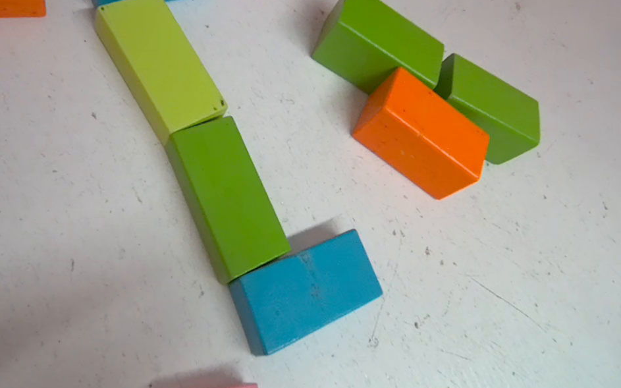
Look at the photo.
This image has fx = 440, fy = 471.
Now find how far the spot at (577, 125) is from the spot at (431, 125). Measure in inches. Number only. Answer: 6.6
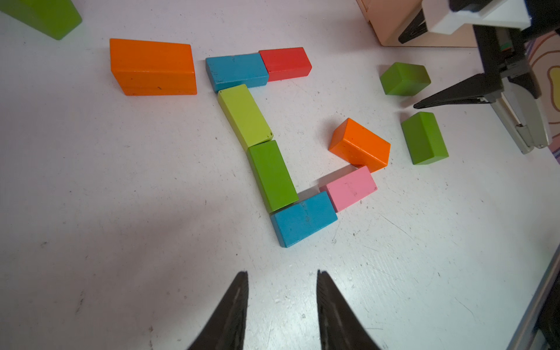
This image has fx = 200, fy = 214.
Now find how far the spot at (187, 59) is from the spot at (227, 122). Measure in inches. Number only. Answer: 2.3
